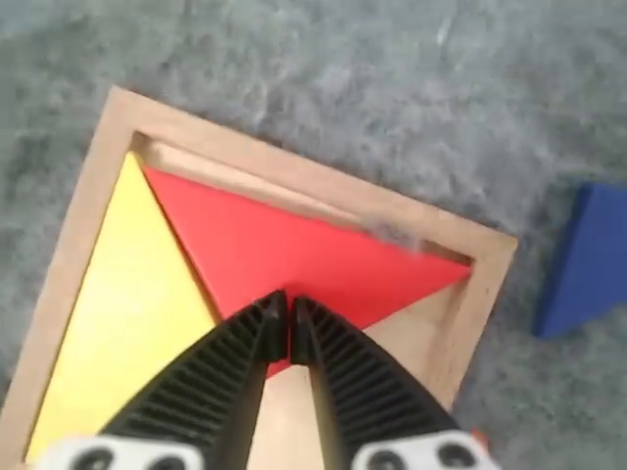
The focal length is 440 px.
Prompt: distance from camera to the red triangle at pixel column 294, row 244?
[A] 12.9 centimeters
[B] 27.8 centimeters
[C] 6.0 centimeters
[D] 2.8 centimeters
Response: [A] 12.9 centimeters

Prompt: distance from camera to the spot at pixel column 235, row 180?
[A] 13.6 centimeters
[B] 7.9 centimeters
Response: [A] 13.6 centimeters

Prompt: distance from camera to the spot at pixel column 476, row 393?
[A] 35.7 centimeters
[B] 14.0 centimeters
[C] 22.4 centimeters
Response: [B] 14.0 centimeters

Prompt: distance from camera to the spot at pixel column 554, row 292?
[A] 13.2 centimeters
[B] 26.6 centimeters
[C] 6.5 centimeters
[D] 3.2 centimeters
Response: [A] 13.2 centimeters

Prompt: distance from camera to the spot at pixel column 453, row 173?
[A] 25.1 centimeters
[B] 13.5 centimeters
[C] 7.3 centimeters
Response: [B] 13.5 centimeters

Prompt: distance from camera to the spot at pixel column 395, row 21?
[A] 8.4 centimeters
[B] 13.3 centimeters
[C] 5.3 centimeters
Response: [B] 13.3 centimeters

